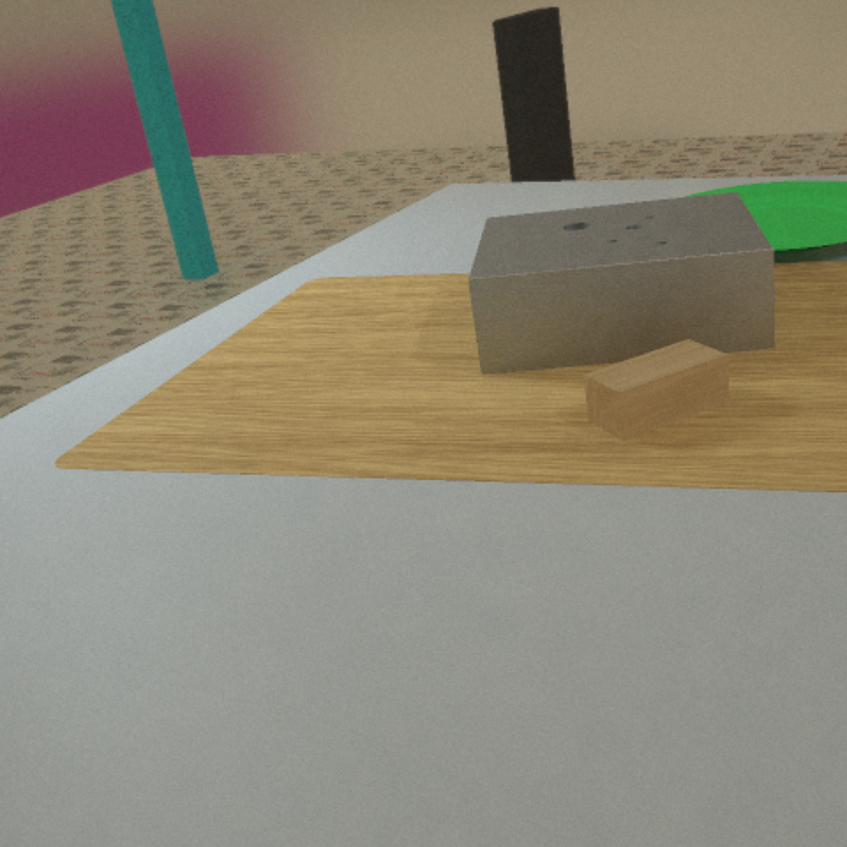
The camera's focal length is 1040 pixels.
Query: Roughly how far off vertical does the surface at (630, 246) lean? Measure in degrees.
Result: 90
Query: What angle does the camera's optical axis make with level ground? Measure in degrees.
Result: 24
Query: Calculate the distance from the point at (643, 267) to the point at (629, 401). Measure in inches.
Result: 4.4
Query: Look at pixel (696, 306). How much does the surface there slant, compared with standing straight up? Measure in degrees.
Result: 0
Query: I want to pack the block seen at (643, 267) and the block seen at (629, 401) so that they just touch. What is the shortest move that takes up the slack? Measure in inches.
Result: 1.7
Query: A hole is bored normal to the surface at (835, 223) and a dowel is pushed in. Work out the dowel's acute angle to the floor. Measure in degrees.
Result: 90
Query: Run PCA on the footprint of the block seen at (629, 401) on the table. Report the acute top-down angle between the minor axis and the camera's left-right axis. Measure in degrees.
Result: 69
